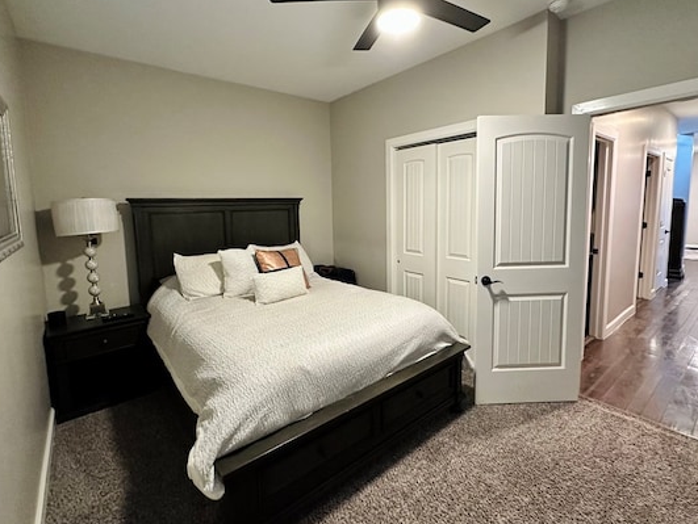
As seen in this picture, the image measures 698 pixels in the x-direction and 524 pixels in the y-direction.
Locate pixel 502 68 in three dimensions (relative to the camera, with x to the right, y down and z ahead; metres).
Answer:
(1.14, -1.44, 2.52)

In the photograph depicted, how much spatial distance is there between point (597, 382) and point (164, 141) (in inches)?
163

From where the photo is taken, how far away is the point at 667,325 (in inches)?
153

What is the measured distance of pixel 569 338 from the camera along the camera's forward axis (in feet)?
8.19

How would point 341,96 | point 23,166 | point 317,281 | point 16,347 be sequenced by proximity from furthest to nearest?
1. point 341,96
2. point 317,281
3. point 23,166
4. point 16,347

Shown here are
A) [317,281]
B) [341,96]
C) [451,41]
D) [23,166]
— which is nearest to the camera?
[23,166]

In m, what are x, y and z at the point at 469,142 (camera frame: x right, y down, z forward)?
(0.99, -0.99, 2.82)

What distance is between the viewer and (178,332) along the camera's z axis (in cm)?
220

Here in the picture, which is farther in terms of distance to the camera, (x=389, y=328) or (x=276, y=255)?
(x=276, y=255)

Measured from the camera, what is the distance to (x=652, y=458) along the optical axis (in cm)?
200

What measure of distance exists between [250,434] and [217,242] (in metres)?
2.25

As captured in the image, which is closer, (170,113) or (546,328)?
(546,328)

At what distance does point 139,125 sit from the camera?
9.74 ft

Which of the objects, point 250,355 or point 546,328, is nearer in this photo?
point 250,355

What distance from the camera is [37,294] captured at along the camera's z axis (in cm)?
234

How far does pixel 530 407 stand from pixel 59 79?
422 cm

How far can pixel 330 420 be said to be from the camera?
1721 millimetres

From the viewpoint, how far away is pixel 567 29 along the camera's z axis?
7.75 feet

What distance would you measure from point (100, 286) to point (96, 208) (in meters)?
0.79

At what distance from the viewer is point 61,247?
273cm

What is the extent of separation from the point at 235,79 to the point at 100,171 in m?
1.47

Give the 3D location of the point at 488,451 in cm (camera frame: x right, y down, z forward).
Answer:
(80, 108, 209)

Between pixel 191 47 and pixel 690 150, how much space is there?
323 inches
